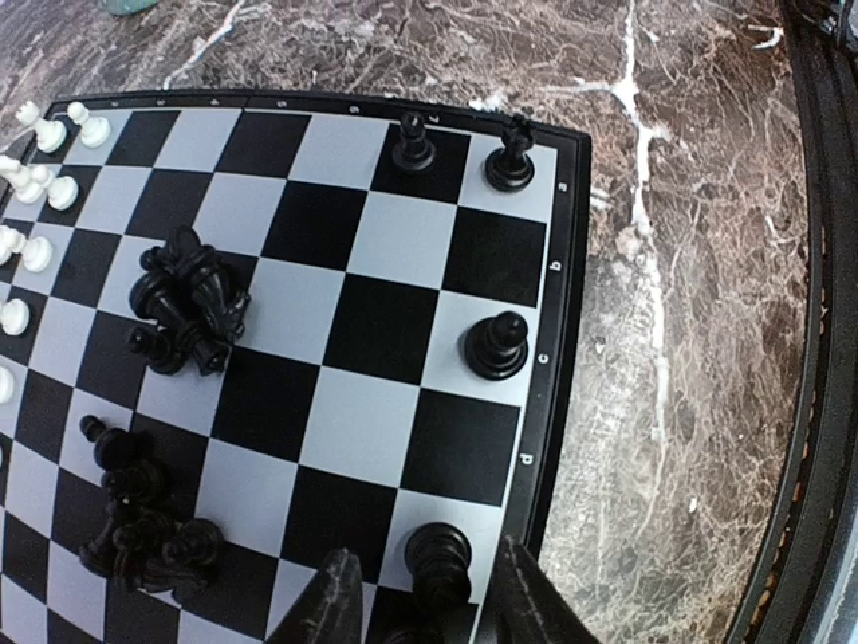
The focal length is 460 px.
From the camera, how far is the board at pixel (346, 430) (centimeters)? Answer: About 13.6 centimeters.
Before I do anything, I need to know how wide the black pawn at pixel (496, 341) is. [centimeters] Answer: That'd be about 1.9 centimeters.
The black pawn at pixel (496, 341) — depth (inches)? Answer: The camera is 5.2 inches from the black pawn at pixel (496, 341).
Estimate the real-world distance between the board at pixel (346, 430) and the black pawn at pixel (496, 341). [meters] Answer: 0.052 meters or so.
